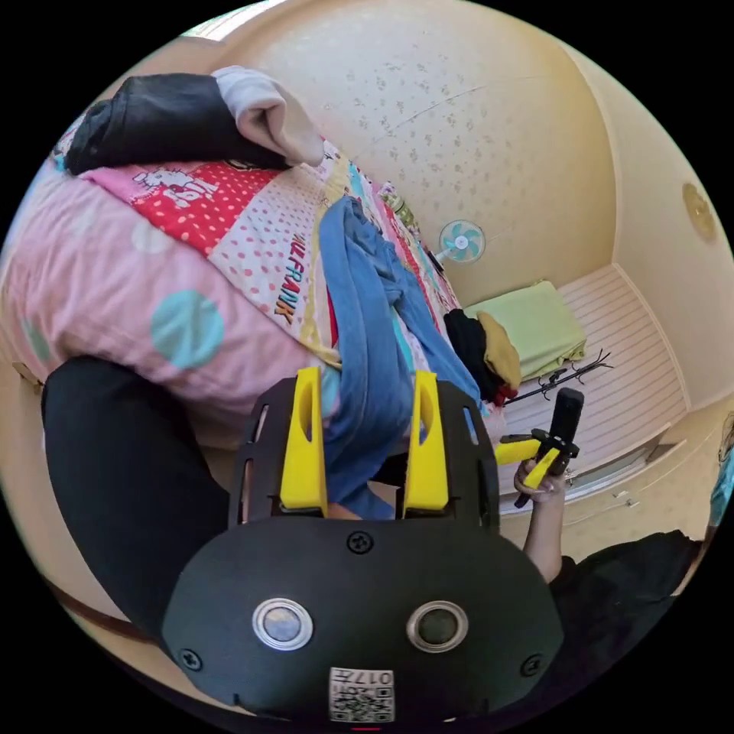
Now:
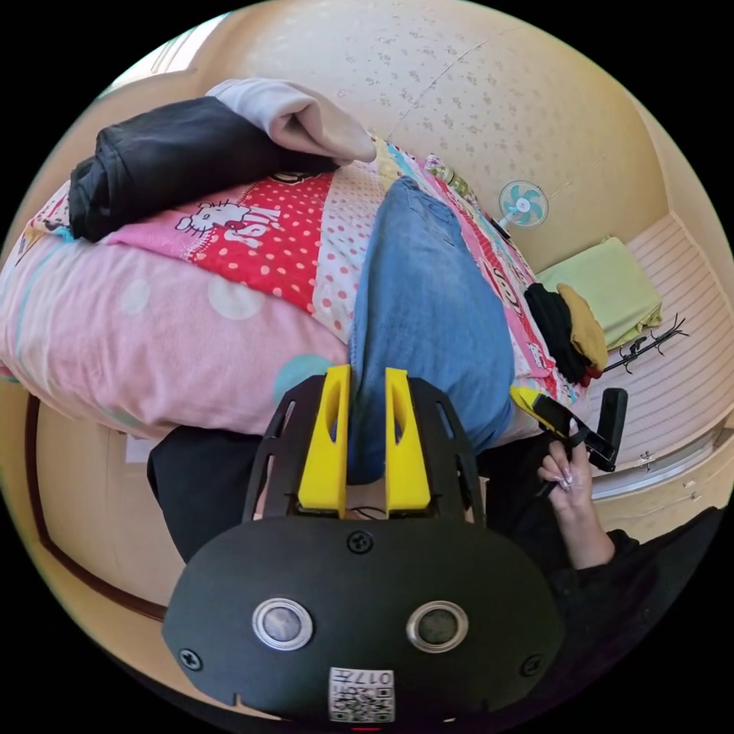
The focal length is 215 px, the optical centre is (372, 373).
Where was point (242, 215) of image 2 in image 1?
[186, 182]
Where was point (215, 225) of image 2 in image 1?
[161, 183]
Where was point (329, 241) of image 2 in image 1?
[248, 218]
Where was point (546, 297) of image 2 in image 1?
[464, 321]
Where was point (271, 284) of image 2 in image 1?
[183, 232]
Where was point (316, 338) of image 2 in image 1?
[203, 281]
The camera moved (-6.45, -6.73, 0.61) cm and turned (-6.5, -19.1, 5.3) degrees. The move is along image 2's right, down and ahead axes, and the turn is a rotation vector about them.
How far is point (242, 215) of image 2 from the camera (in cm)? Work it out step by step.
In image 1: (186, 182)
Lens distortion: too large to triangulate
Estimated depth: about 20.0 cm
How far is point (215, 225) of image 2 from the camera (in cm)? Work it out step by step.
In image 1: (161, 183)
Lens distortion: too large to triangulate
Estimated depth: about 17.3 cm
